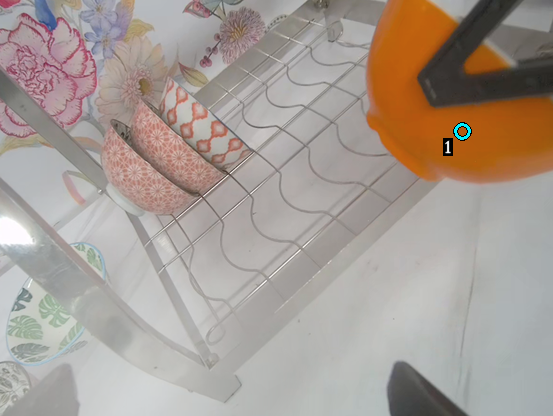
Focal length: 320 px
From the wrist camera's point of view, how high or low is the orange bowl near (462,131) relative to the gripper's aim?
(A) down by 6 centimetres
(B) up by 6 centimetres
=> (B)
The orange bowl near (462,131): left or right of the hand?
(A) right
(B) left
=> (A)
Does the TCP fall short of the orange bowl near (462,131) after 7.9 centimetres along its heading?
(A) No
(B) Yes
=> (A)
